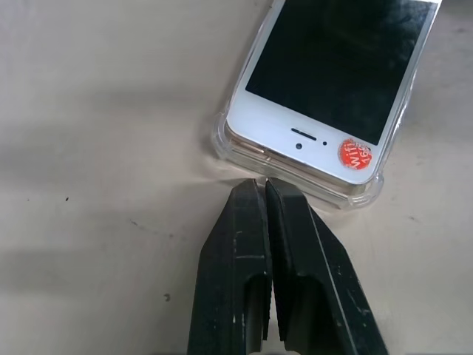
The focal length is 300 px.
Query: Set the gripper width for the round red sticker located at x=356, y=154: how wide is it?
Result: 1.1 centimeters
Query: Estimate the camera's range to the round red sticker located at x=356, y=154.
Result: 9.9 centimeters
